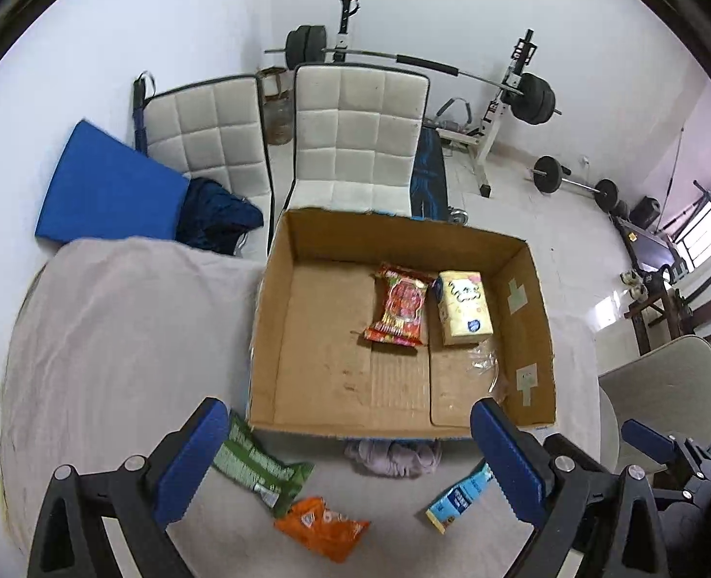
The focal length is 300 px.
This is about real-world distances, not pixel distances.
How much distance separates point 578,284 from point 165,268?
192.4cm

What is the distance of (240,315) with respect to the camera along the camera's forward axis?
1.276 feet

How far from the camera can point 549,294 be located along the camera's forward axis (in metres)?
1.356

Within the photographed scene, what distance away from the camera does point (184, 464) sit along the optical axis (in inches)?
2.58

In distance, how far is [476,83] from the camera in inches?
56.72

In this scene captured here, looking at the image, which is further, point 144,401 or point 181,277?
point 181,277

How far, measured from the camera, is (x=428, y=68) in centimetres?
121.5

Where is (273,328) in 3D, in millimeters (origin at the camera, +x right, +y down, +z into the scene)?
(-93, 45, 329)

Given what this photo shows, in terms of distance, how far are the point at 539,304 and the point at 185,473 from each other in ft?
1.276

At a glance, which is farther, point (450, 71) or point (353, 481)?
point (450, 71)

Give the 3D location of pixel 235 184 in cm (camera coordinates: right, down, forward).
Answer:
(-38.0, -34.0, 86.8)

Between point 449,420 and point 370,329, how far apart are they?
15.7 cm

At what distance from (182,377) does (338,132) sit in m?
0.794

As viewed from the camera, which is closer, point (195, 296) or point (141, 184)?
point (195, 296)

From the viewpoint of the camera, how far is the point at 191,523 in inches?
9.53

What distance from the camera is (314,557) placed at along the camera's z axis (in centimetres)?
24.5

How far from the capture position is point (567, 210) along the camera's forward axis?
1.774 metres

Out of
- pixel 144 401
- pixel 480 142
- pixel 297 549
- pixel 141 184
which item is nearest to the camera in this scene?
pixel 297 549

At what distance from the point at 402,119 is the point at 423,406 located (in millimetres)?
784

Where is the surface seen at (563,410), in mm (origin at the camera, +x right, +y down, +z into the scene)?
(331, 183, 358)

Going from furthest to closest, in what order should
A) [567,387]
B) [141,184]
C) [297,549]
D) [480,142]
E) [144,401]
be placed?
[480,142] > [141,184] > [567,387] > [144,401] > [297,549]

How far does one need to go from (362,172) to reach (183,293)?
730 mm

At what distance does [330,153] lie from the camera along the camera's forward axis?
0.887 metres
